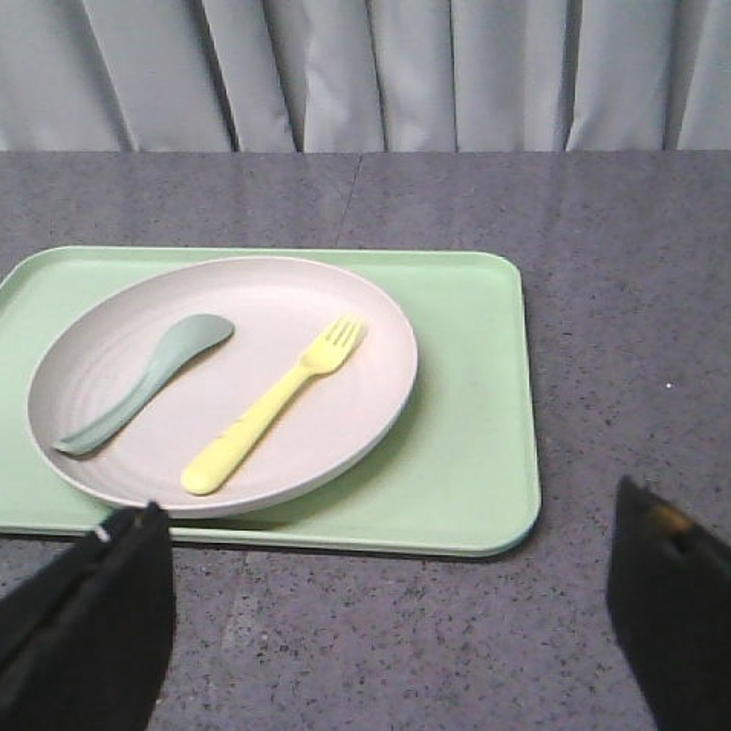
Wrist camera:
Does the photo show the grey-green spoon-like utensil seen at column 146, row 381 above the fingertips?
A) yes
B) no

A)

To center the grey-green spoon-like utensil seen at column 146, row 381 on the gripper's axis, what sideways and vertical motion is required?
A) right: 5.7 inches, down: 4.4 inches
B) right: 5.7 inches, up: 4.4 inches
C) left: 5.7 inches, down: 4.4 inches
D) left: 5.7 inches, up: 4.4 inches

C)

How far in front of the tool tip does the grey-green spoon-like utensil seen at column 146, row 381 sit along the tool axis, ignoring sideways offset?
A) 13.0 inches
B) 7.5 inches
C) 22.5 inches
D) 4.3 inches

A)

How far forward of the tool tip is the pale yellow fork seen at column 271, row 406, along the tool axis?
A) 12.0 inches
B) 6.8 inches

A)

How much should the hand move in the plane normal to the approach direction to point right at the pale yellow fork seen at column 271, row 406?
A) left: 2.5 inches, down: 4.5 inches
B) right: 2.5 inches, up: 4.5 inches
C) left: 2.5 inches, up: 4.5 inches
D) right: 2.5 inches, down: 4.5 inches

A)

